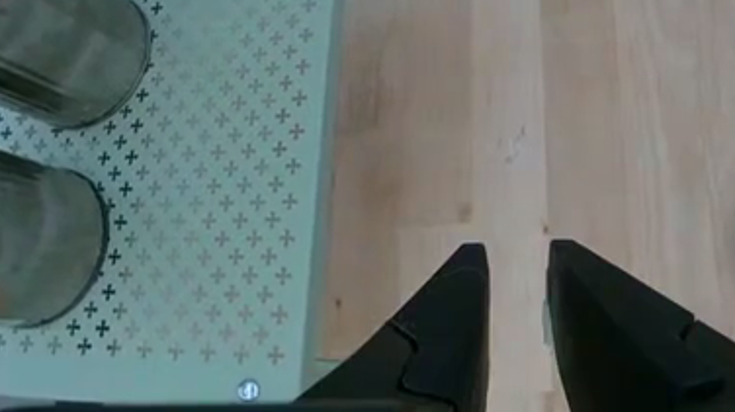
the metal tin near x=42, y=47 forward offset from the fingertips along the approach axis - 16.6 cm
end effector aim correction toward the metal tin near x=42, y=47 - left: 18.3 cm, up: 0.7 cm
